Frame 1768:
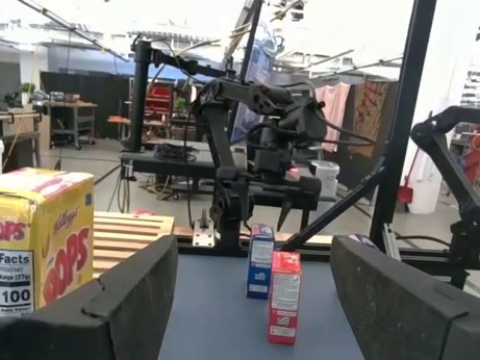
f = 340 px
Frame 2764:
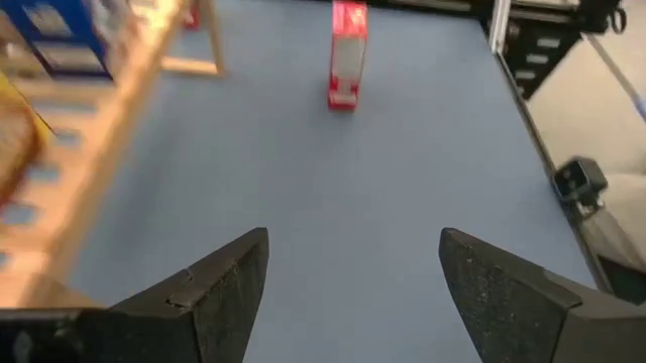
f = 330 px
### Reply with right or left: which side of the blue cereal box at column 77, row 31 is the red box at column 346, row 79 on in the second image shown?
right

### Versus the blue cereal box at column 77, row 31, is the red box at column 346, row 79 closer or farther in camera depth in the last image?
farther

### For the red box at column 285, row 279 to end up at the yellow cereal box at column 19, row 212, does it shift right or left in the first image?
left

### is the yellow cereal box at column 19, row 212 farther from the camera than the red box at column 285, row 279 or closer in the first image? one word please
closer

